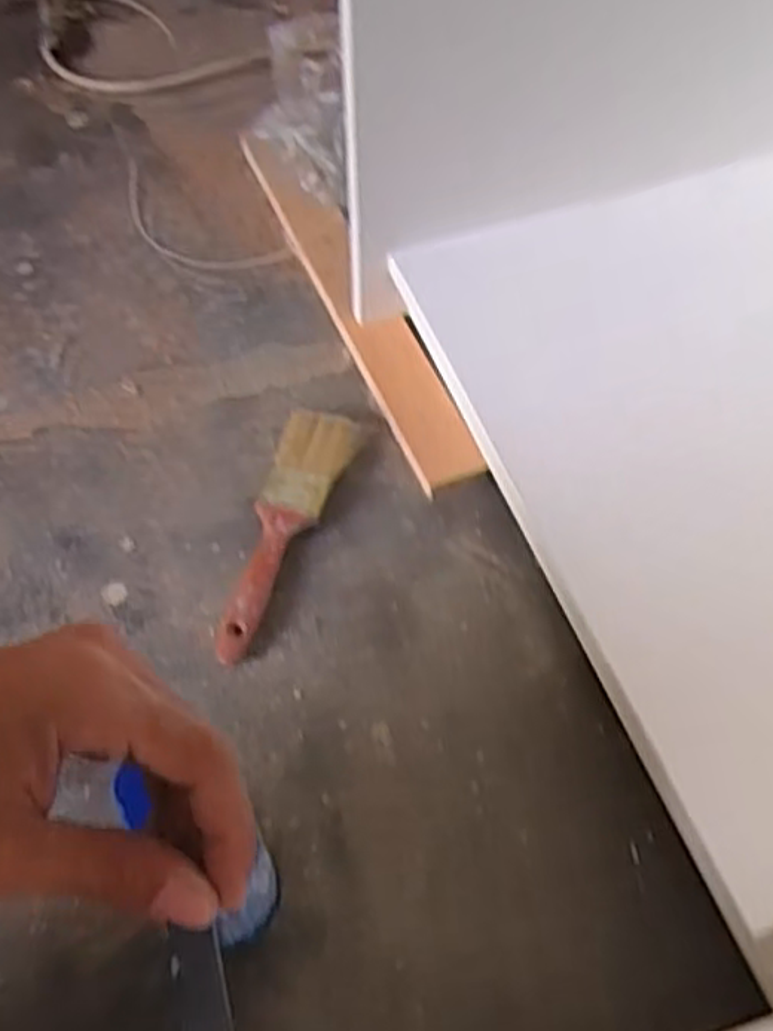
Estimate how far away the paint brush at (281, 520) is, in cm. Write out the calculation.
Edges: (343, 415), (220, 661)
Actual size across the line of sight ≈ 20.0 cm
Size in pixels = √((343 − 220)² + (661 − 415)²) = 275 px
Focal length ≈ 980 px
Depth = focal length × actual size / size in pixels = 980 × 20.0 / 275 = 71.3 cm
